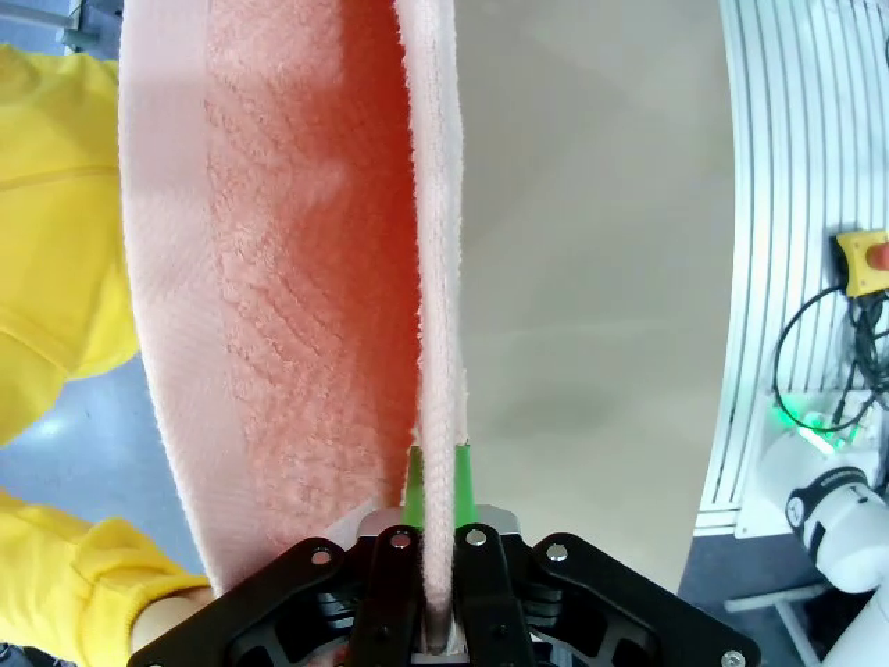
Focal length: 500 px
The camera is 470 mm above the table.
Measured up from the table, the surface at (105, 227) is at 89 mm.
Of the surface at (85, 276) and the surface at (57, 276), the surface at (85, 276) is lower.
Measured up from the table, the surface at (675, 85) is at 0 mm.
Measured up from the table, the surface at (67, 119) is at 134 mm.
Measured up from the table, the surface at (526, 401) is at 0 mm.
